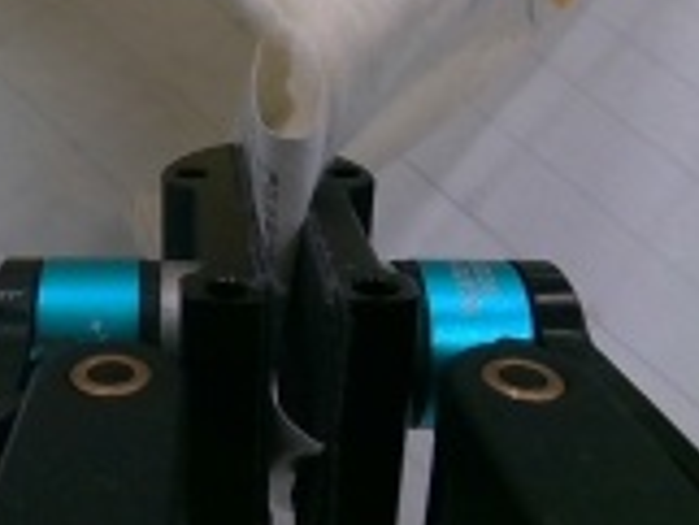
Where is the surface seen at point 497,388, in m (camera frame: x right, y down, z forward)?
(0.010, 0.009, 0.075)

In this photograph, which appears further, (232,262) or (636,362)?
(636,362)

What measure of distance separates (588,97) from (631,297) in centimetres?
4.0

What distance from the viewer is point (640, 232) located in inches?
6.63

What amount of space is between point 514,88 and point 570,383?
0.108 m

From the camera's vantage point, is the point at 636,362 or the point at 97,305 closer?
the point at 97,305

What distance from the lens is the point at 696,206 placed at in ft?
0.577

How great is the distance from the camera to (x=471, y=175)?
0.533ft

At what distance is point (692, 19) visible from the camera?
202 millimetres

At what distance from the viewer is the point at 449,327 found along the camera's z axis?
0.276ft

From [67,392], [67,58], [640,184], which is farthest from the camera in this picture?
[640,184]

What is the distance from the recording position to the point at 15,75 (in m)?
0.141

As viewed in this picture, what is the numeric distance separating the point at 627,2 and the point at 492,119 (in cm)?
4.9

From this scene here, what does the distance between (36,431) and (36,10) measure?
106mm

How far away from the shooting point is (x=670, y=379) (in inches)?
6.14

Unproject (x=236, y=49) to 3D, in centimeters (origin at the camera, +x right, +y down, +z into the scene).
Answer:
(-2.0, -3.7, 15.9)

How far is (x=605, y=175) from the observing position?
17.3 cm

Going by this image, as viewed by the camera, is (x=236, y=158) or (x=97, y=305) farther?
(x=236, y=158)

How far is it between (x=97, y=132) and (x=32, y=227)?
0.020m

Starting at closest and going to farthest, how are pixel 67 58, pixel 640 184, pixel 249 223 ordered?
pixel 249 223 → pixel 67 58 → pixel 640 184

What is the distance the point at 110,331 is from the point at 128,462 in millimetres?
21

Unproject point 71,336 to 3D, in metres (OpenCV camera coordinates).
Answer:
(-0.024, 0.007, 0.080)

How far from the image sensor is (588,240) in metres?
0.164
